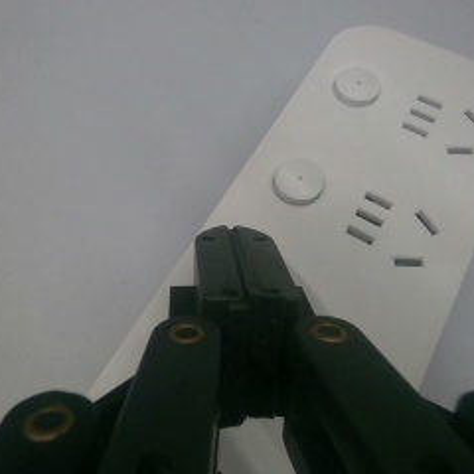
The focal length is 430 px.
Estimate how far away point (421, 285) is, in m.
0.112
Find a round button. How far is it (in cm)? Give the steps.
Location: (356, 87)
Endpoints: (334, 86), (380, 86)
Apparent span = 380 − 334 = 46 px
Actual span ≈ 1.5 cm
Distance = focal length × actual span ÷ apparent span = 430 × 1.5 ÷ 46 = 14.0 cm
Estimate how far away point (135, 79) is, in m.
0.187
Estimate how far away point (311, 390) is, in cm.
6.2
